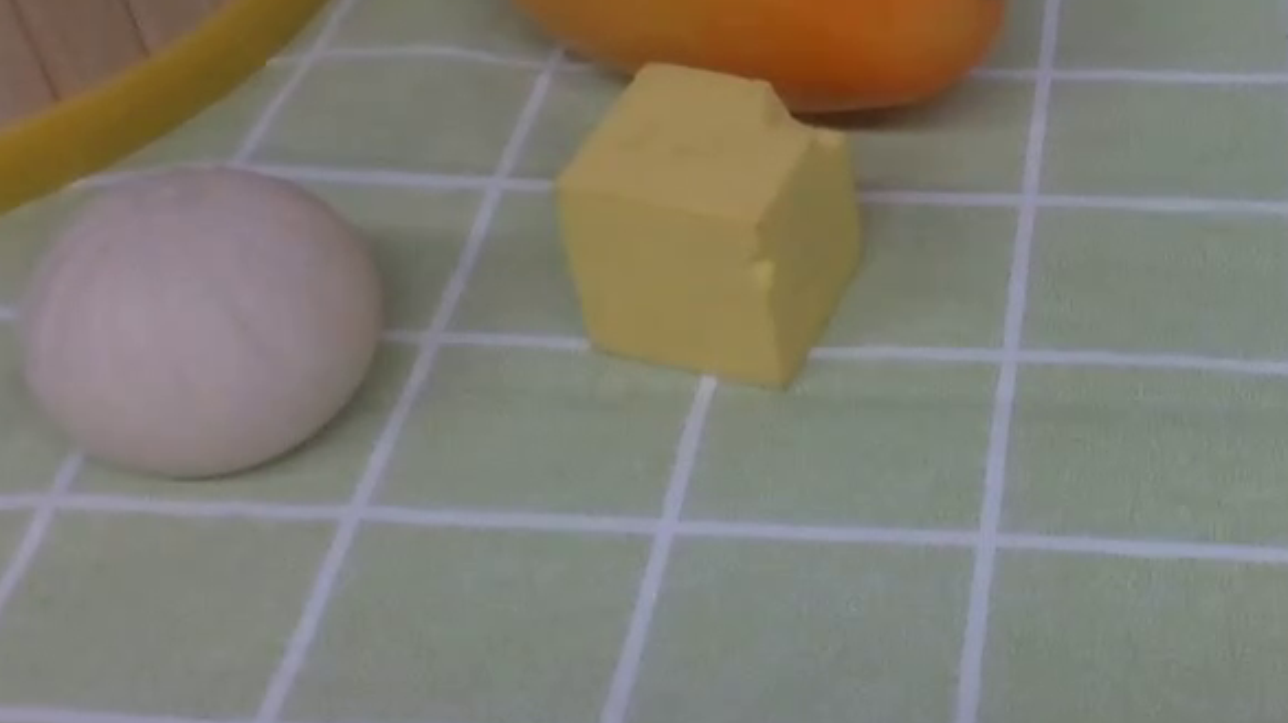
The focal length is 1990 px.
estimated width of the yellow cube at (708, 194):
5 centimeters
